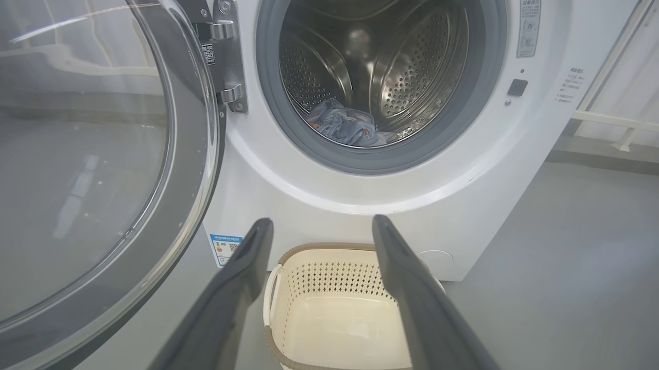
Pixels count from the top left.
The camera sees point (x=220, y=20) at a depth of 28 cm.
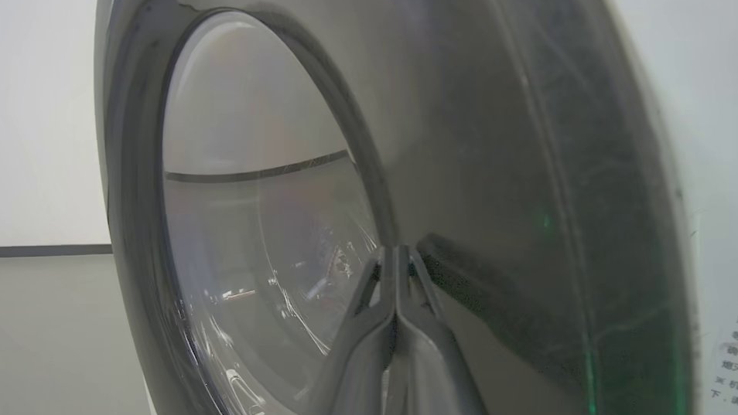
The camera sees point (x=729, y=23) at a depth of 10 cm.
